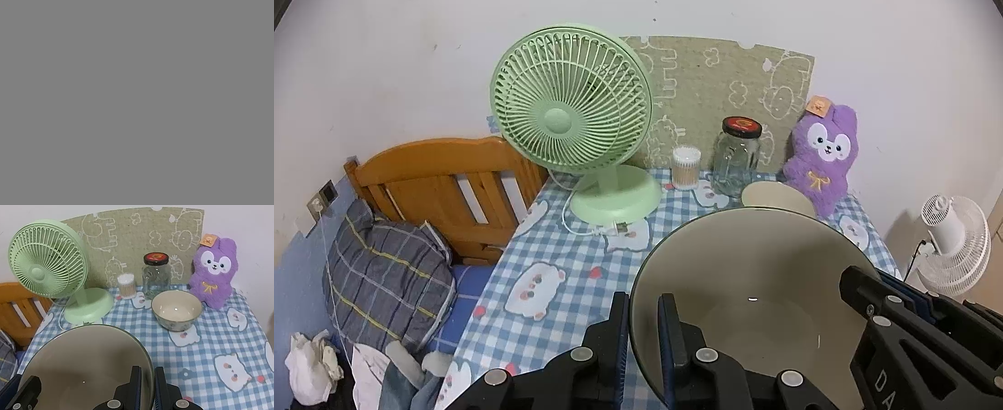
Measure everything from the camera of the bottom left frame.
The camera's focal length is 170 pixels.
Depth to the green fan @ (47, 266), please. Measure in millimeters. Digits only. 280
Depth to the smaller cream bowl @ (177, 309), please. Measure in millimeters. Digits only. 445
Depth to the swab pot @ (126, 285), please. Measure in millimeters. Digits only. 493
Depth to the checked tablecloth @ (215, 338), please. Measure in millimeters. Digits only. 409
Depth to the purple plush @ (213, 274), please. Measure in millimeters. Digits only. 426
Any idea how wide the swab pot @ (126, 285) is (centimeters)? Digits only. 5.4
